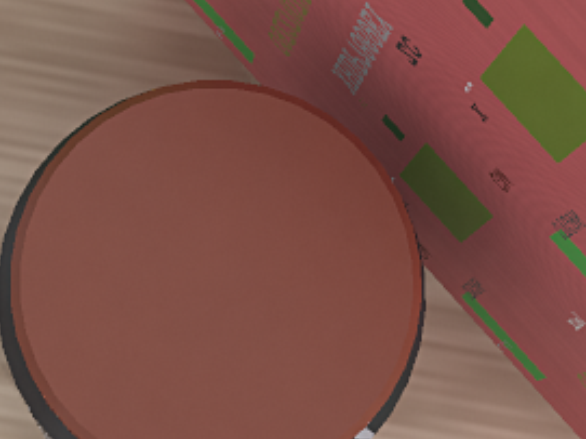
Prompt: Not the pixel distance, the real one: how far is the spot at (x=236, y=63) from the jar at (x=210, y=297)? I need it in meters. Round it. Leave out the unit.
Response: 0.14

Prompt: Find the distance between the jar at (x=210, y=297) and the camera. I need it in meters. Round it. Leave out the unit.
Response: 0.42

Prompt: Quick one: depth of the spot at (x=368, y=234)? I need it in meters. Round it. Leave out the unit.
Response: 0.42

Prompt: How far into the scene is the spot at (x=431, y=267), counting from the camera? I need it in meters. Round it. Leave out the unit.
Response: 0.54

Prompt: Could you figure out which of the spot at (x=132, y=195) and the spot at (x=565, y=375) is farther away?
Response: spot at (x=565, y=375)

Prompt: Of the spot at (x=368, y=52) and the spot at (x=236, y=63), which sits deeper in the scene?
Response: spot at (x=236, y=63)

